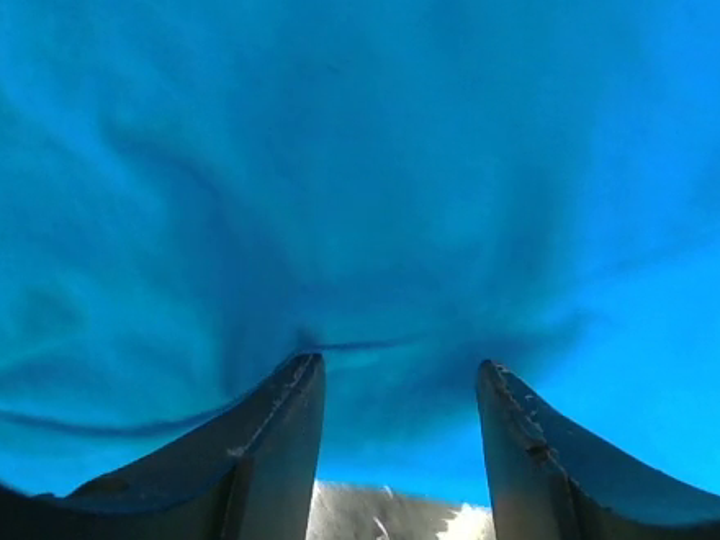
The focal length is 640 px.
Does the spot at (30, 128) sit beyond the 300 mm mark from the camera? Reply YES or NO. NO
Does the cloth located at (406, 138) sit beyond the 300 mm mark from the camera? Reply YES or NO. NO
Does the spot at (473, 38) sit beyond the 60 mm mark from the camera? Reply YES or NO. YES
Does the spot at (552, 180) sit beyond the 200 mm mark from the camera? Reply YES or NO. NO
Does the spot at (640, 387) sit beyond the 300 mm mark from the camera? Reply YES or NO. NO
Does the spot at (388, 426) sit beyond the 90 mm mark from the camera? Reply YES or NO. YES
